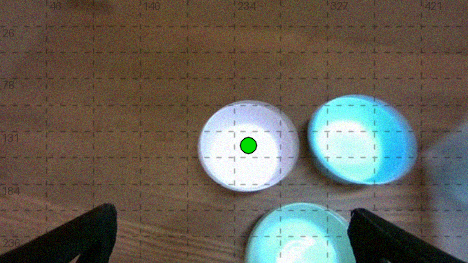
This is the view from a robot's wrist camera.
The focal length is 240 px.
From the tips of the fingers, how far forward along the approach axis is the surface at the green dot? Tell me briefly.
23.5 cm from the fingertips.
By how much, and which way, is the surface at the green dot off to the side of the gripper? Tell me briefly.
Maybe 2.1 cm to the right.
